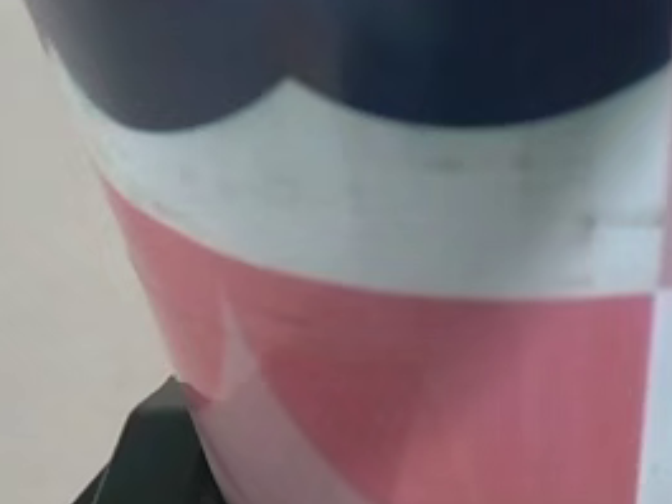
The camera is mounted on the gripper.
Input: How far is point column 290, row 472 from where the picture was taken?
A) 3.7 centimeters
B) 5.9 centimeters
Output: B
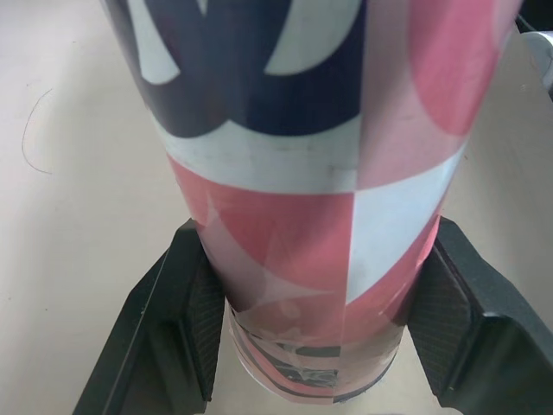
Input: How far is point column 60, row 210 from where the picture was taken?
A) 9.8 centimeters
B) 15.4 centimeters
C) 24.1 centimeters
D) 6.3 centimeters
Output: B
